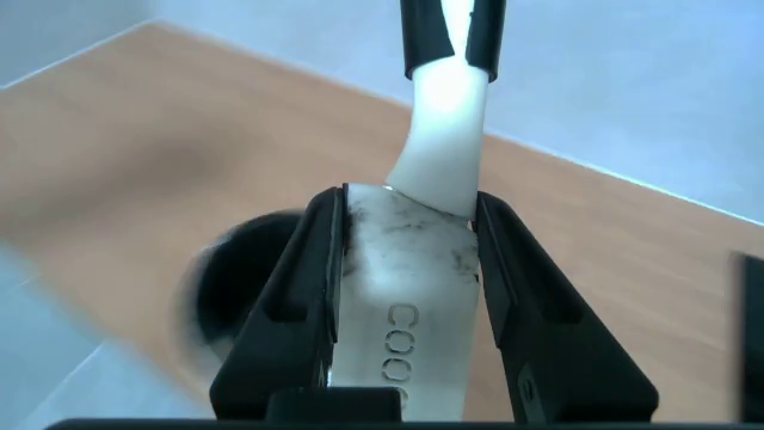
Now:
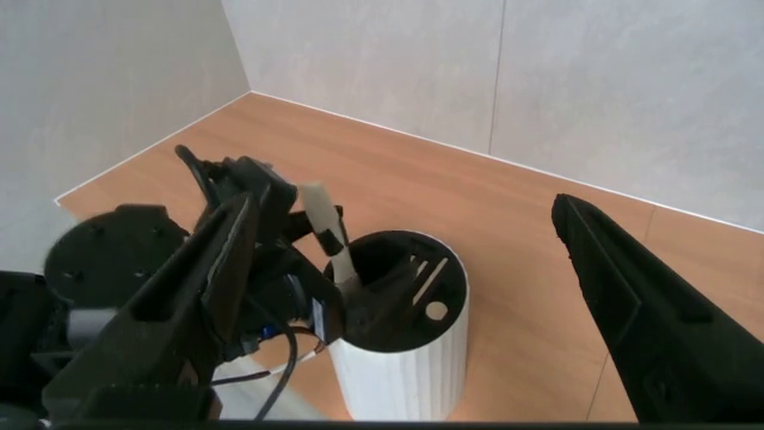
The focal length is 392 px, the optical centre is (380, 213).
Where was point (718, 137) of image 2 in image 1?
[678, 108]
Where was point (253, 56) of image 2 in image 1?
out of view
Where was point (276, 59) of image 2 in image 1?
out of view
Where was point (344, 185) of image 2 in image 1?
[268, 143]
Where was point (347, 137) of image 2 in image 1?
[277, 85]
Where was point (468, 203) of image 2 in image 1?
hidden
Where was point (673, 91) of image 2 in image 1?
[640, 52]
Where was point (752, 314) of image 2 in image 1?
[690, 299]
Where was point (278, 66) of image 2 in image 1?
out of view
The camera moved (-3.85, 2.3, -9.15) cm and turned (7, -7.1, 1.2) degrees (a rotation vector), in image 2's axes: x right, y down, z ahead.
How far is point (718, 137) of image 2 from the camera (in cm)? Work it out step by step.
Same point in image 1: (678, 108)
Lens distortion: small
Without the rotation = (678, 108) rotated by (-7, 7.1, -1.2) degrees = (751, 142)
Disparity in x = 751 - 718 = 33 px
Pixels from centre = 751 - 380 = 371 px
Depth = (focal length × move right - pixels from centre × move ahead) / disparity = (392 × (-3.85) - 371 × (-9.15)) / 33 = (-1509.2 - (-3394.65)) / 33 = 1885.45 / 33 = 57.1 cm
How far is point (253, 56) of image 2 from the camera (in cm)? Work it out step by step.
Same point in image 1: out of view, so can't triangulate
Estimated depth ≈ 111.1 cm
